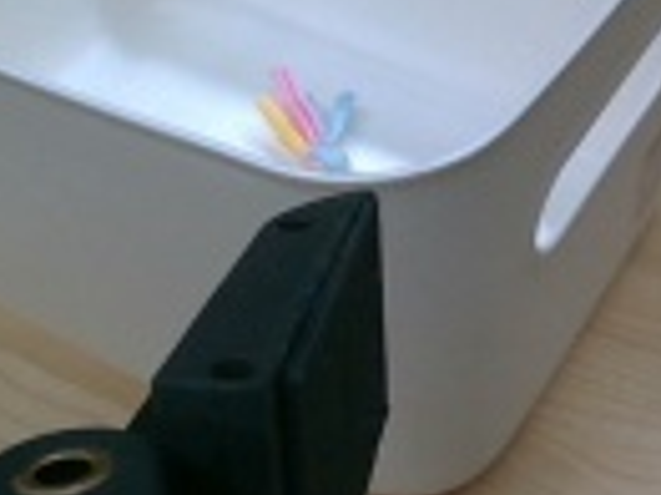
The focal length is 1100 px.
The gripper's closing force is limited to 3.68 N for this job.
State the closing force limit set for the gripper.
The closing force limit is 3.68 N.

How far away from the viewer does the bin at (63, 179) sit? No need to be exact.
The bin at (63, 179) sits about 0.27 meters away.

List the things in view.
White bin, small colourful pieces, black gripper part, wooden surface

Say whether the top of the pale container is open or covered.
The top of the container is open.

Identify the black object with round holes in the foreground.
It looks like a finger or jaw of the gripper.

